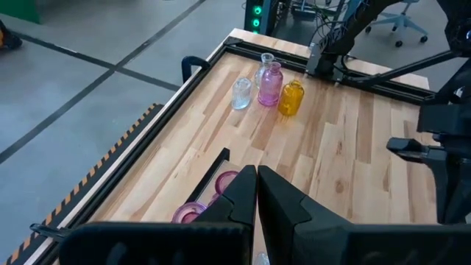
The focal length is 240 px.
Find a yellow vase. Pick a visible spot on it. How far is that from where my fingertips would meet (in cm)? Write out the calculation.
Where the fingertips would meet: at (259, 176), depth ≈ 11.0 cm
Yellow vase: at (293, 90), depth ≈ 65.3 cm
Ahead = object depth - fingertip depth = 65.3 - 11.0 = 54.3 cm
Right of the fingertips ≈ 14.4 cm
Down from the fingertips ≈ -13.8 cm
Distance = sqrt(ahead^2 + right^2 + down^2) = sqrt(54.3^2 + 14.4^2 + (-13.8)^2) = 57.8 cm
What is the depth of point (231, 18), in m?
3.03
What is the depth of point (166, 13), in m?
3.03
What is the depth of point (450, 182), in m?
0.28
